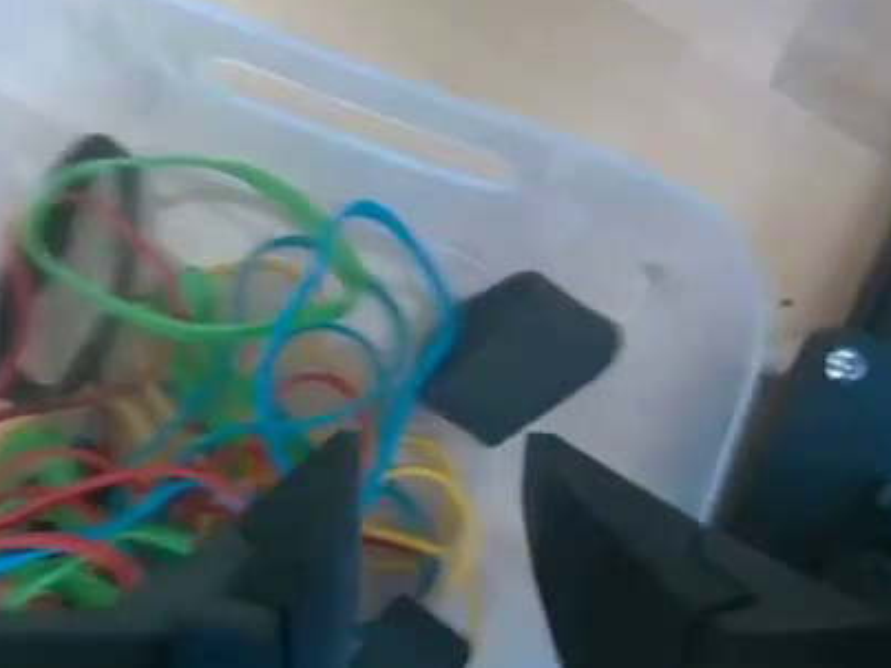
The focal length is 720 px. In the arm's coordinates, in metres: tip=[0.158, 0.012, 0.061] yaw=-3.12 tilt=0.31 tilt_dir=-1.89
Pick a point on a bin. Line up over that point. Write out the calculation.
Bin: at (644, 266)
Spot straight below the gripper: (391, 405)
Error right in the picture ≈ 0.069 m
Error up in the picture ≈ 0.035 m
Picture right, in the arm's axes = (cos(yaw), sin(yaw)) = (cos(-3.12), sin(-3.12)) = (-1.000, -0.022)
Picture up, in the arm's axes = (-sin(yaw), cos(yaw)) = (0.022, -1.000)
Move = error right × picture right + error up × picture up = 0.069 × (-1.000, -0.022) + 0.035 × (0.022, -1.000) = (-0.068, -0.037) m
New position = tip + move = (0.158, 0.012) + (-0.068, -0.037) = (0.090, -0.025) m
Distance to move = √((-0.068)² + (-0.037)²) = 0.077 m
Lined up to begin with (within 0.02 m)? 0.077 ≥ 0.02, so no
